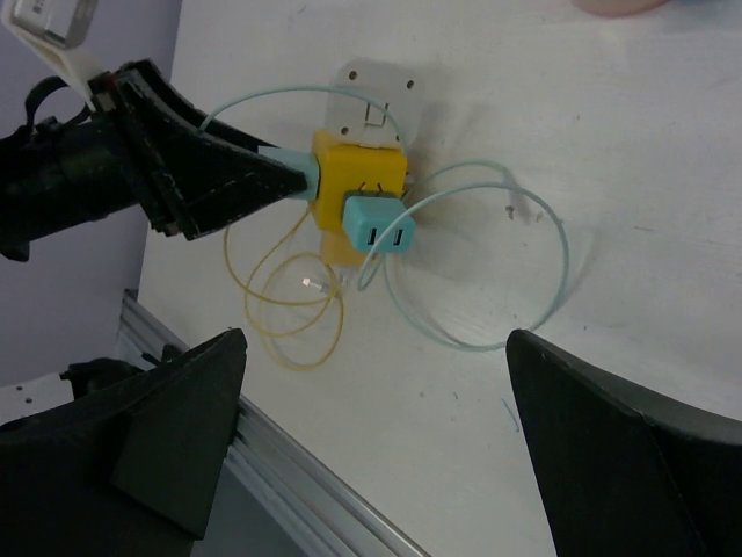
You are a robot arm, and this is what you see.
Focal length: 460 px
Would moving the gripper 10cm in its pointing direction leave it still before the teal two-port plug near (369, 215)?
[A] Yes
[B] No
A

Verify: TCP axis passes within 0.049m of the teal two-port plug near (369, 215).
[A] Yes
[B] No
B

